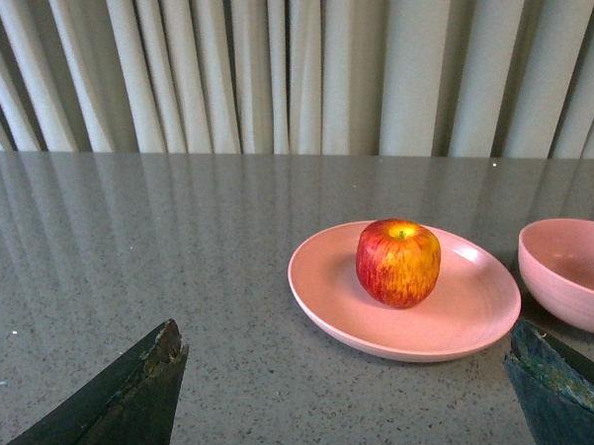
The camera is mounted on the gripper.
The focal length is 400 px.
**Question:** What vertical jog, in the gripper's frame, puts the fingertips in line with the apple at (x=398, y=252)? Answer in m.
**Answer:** Move 0.090m down.

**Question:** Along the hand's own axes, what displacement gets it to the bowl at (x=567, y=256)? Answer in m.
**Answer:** Move 0.248m to the right, 0.131m down and 0.243m forward.

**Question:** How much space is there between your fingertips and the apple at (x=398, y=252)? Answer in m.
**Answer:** 0.214m away.

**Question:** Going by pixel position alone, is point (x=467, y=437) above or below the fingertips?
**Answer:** Point (x=467, y=437) appears below the fingertips in the shot.

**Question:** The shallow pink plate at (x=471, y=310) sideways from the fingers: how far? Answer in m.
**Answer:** About 0.135m to the right, I think.

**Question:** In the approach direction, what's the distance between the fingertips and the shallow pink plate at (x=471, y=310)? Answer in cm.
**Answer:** Roughly 18.2cm ahead of the tips.

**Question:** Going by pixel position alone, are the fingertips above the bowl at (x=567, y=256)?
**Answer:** No.

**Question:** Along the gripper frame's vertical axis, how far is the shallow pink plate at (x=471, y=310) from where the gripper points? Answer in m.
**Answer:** Move the gripper 0.147m down.

